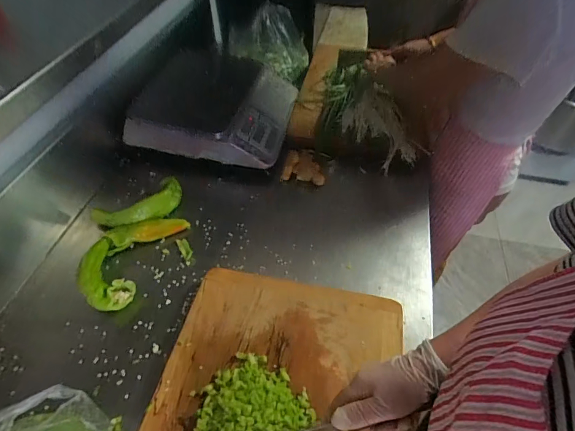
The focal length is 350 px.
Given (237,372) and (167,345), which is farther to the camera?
(167,345)

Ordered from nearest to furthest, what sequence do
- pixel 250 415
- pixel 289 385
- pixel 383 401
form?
pixel 383 401
pixel 250 415
pixel 289 385

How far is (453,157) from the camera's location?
29.92 inches

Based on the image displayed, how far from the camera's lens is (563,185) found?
6.394 ft

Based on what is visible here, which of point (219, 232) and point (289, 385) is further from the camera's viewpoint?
point (219, 232)

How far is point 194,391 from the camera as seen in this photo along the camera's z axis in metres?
0.49

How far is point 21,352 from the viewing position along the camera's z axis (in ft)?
1.90

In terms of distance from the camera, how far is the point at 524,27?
51.6 centimetres

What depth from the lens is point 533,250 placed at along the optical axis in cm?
139.5

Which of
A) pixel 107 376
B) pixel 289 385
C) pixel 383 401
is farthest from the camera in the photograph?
pixel 107 376

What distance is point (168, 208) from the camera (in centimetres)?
70.8

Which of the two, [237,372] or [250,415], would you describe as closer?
[250,415]

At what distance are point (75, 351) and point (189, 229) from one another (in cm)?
27.5

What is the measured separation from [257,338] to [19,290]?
48.1 cm

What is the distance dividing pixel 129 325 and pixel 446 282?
1.27 meters

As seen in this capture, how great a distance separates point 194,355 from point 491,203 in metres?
0.78

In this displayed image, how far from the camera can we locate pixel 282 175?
796 mm

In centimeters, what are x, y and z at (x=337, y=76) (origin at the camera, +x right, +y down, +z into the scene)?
(13.2, -36.1, 89.6)

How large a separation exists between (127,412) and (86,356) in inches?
4.78

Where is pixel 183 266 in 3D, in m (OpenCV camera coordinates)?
(-0.195, 0.096, 0.669)

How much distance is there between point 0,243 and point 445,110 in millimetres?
899

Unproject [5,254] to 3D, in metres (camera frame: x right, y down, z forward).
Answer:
(-0.527, 0.073, 0.681)

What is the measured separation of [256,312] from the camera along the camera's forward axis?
1.782 ft
